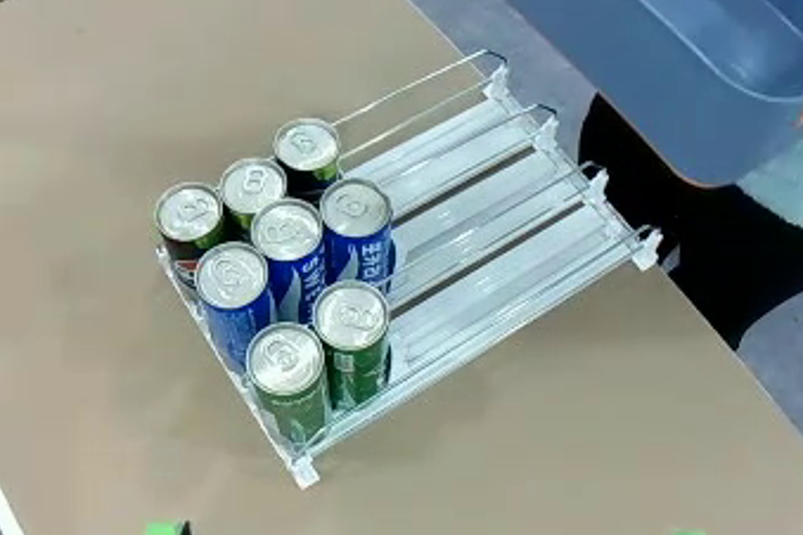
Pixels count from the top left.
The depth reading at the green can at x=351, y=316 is 22.6 inches.
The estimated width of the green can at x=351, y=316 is 1.7 inches.
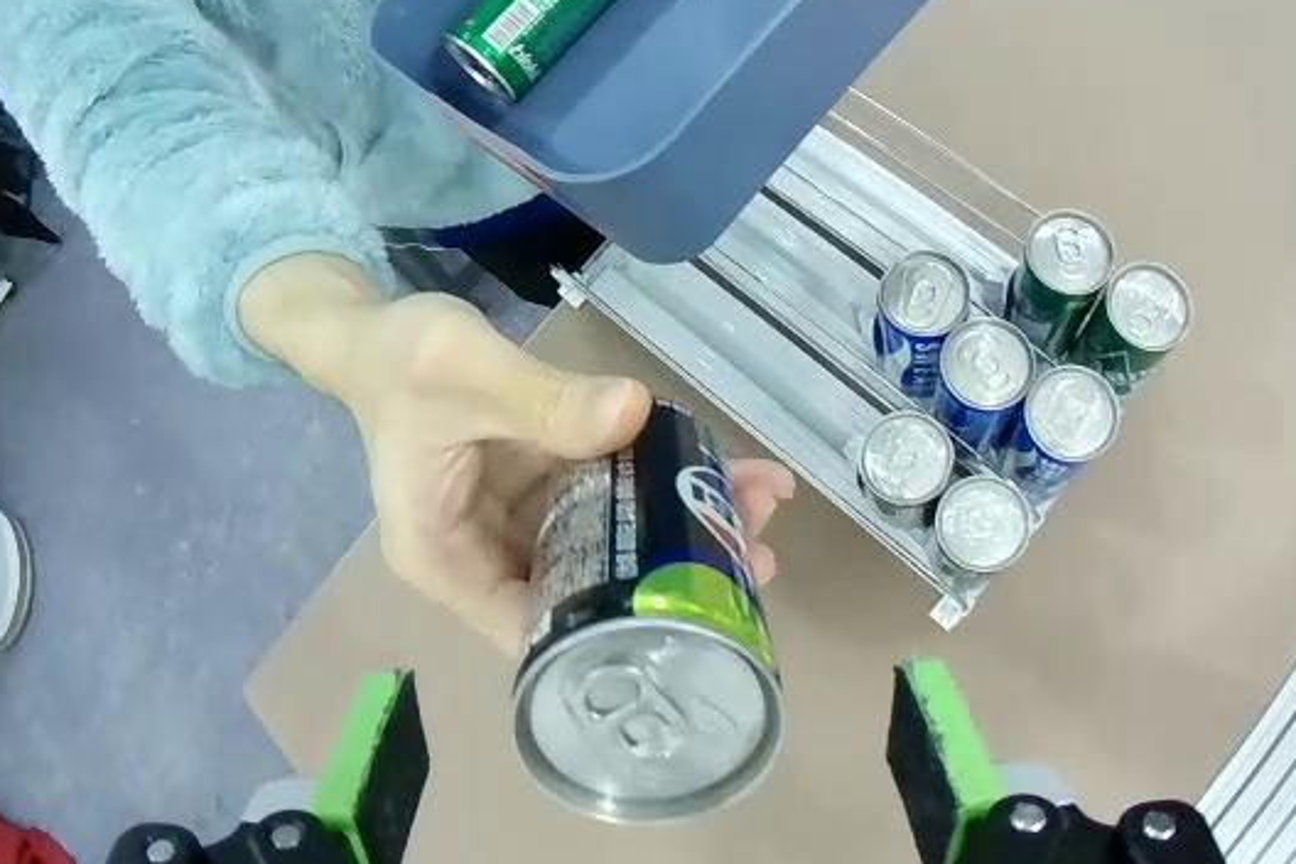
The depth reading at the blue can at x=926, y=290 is 18.6 inches.
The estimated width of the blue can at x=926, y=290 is 1.7 inches.
